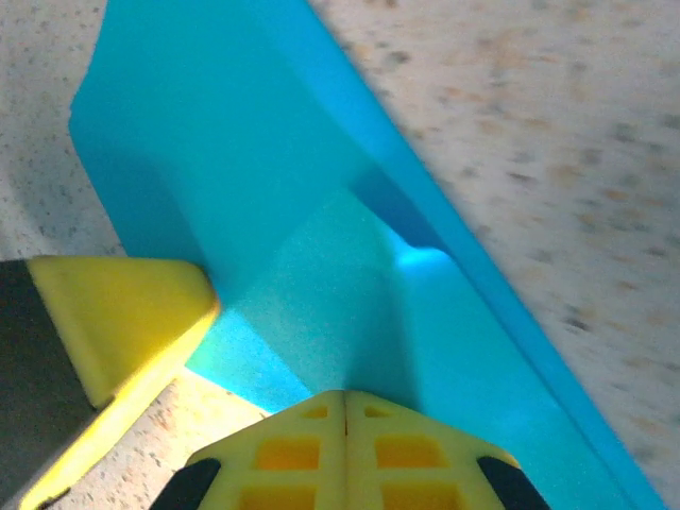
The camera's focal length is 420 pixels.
- Could you tell me how far apart the spot at pixel [378, 373] and the spot at pixel [530, 62] really are? Report lengths in centimetres. No need to be exact.
- Around 7 cm.
- Okay, the spot at pixel [378, 373] versus the spot at pixel [584, 462]: which one's closer to the camera?
- Should be the spot at pixel [584, 462].
- How much further away from here is the spot at pixel [118, 446] than the spot at pixel [502, 440]? Report lengths in centimetres. No need to be exact.
- 8 cm more distance.
- Checking: how far is the spot at pixel [530, 62] from my camera right now? Report lengths in centimetres. No need to be exact.
- About 7 cm.
- distance from camera to the spot at pixel [217, 357]? Report lengths in centimetres. No need to be exact.
- 12 cm.
